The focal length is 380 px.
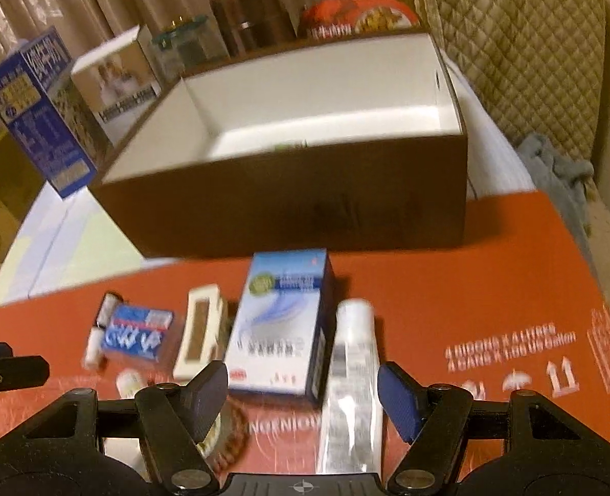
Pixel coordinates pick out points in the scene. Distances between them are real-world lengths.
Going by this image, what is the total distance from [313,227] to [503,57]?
0.560 meters

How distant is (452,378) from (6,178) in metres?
1.389

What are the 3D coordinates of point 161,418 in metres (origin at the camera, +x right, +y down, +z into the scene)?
(-0.032, 0.037, 0.074)

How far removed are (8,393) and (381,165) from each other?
48.8cm

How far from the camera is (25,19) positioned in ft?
3.568

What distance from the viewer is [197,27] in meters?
0.532

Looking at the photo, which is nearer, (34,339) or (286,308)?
(286,308)

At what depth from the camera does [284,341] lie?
0.260 m

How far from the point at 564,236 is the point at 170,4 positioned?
1.552 meters

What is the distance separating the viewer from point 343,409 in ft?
0.797

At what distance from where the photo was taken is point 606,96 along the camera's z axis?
0.639m

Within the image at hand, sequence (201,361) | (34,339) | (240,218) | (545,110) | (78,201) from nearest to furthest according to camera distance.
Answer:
(201,361), (240,218), (34,339), (78,201), (545,110)

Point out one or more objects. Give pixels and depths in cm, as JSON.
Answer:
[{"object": "white squeeze tube", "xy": [353, 374], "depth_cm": 25.2}, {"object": "box", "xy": [294, 200], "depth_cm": 30.6}, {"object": "carton", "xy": [284, 323], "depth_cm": 26.9}]

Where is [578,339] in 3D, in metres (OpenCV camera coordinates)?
(0.209, 0.065, 0.231)

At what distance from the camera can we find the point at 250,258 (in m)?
0.379

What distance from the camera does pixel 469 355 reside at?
25.4 cm

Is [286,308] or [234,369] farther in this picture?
[286,308]

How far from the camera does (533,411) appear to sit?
0.072m
